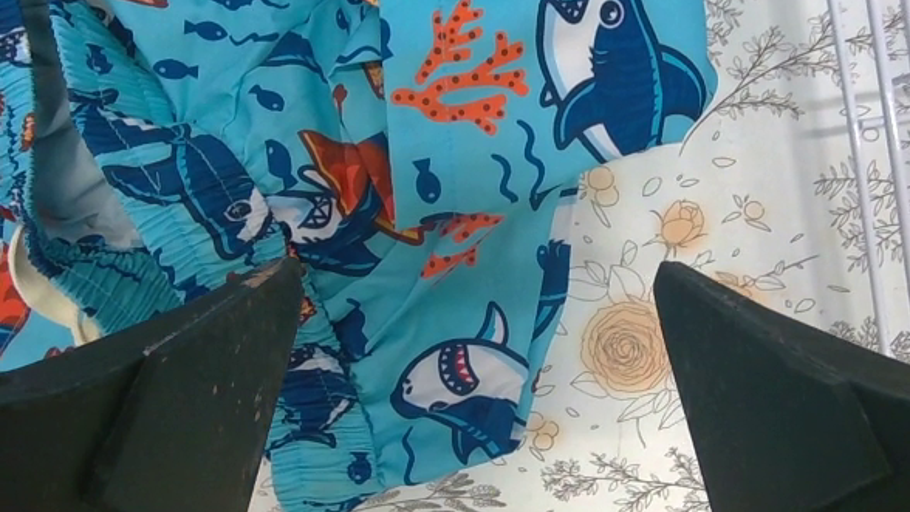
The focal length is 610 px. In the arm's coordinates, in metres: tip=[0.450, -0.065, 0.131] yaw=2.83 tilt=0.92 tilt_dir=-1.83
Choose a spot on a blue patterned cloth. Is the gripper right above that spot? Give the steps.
Blue patterned cloth: at (393, 130)
Where the gripper would land: (494, 257)
Offset right in the picture ≈ -0.032 m
Offset up in the picture ≈ 0.042 m
Picture right, in the arm's axes = (cos(yaw), sin(yaw)) = (cos(2.83), sin(2.83)) = (-0.952, 0.307)
Picture up, in the arm's axes = (-sin(yaw), cos(yaw)) = (-0.307, -0.952)
Move = offset right × picture right + offset up × picture up = -0.032 × (-0.952, 0.307) + 0.042 × (-0.307, -0.952) = (0.018, -0.050) m
Target = tip + move = (0.450, -0.065) + (0.018, -0.050) = (0.468, -0.115) m
Length of the move = √(0.018² + (-0.050)²) = 0.053 m
Lined up (within 0.02 m)? 0.053 ≥ 0.02, so no
